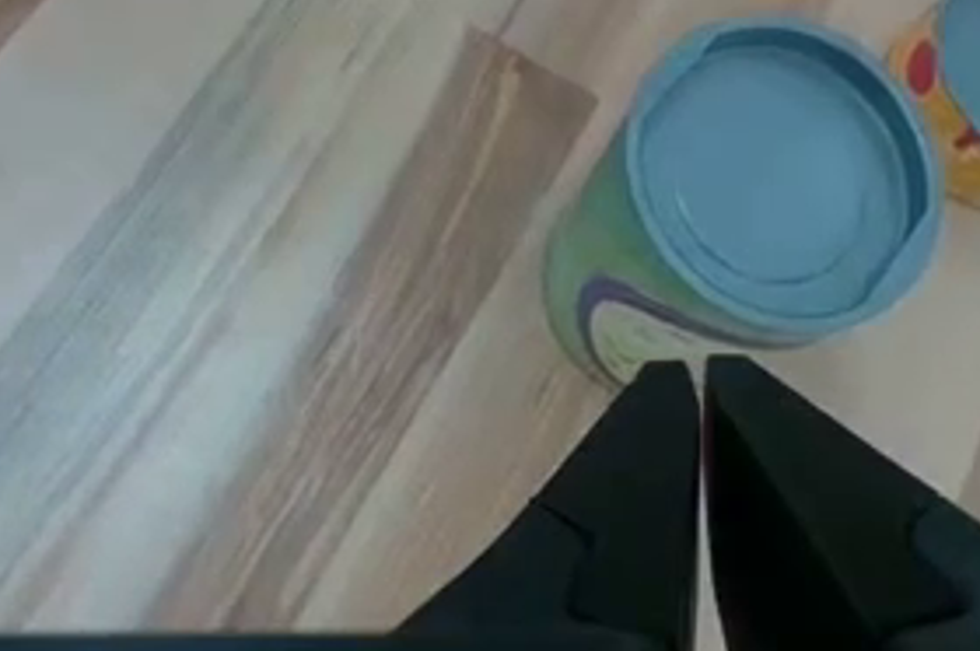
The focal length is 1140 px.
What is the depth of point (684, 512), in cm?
7.4
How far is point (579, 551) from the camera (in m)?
0.07
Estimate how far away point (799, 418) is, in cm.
9.0
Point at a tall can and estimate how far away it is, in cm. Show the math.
Location: (747, 229)
Opposite edges: (696, 32), (765, 347)
Apparent size = √((765 - 696)² + (347 - 32)²) = 322 px
Actual size ≈ 6.3 cm
Depth = focal length × actual size / apparent size = 1140 × 6.3 / 322 = 22.3 cm
